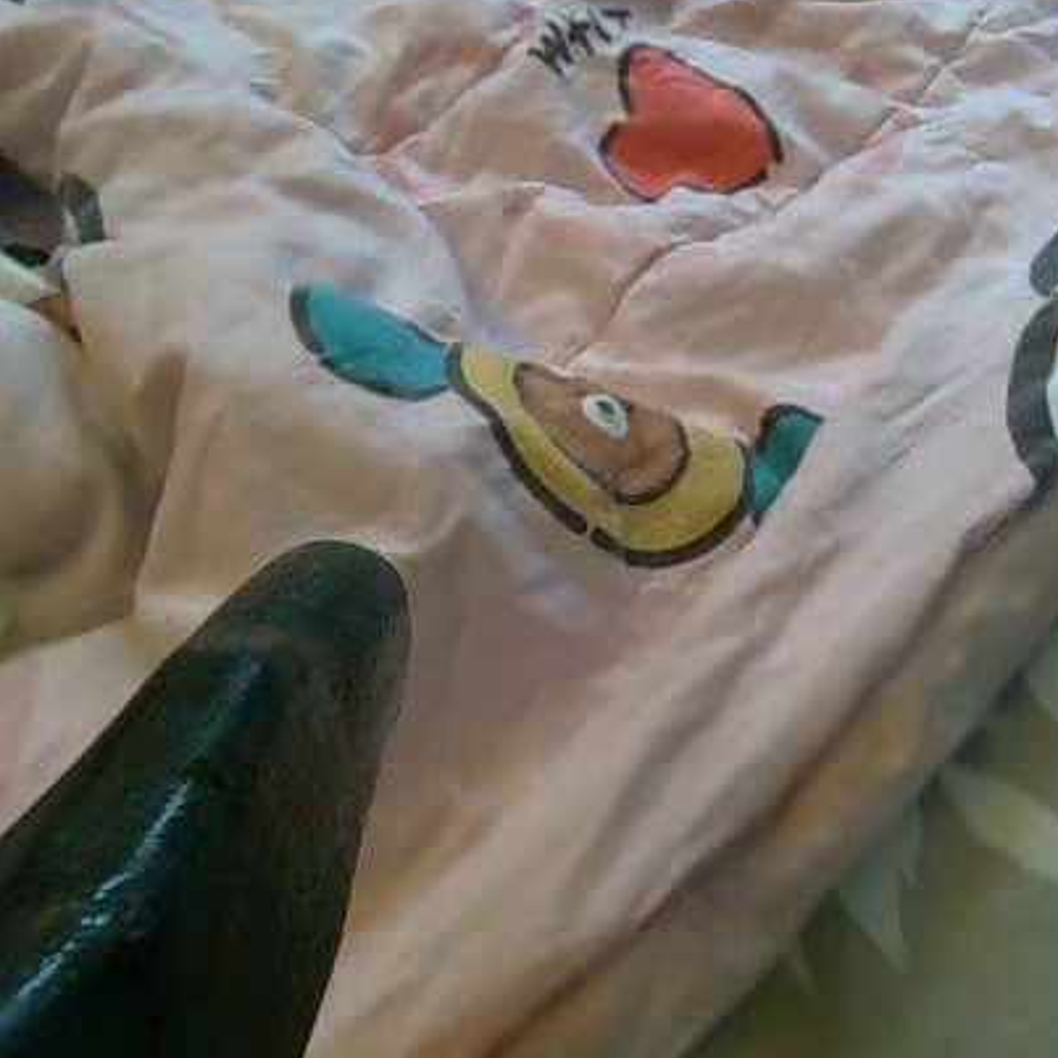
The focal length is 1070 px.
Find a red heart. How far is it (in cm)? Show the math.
Position in the image: (688, 127)
Edge pixels: (626, 110), (758, 181)
Size in pixels = sqrt((758 - 626)^2 + (181 - 110)^2) = 150 px
Actual size ≈ 5.7 cm
Depth = focal length * actual size / size in pixels = 1070 * 5.7 / 150 = 40.7 cm
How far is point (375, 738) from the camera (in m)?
0.095
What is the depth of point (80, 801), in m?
0.063
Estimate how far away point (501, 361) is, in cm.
25.6
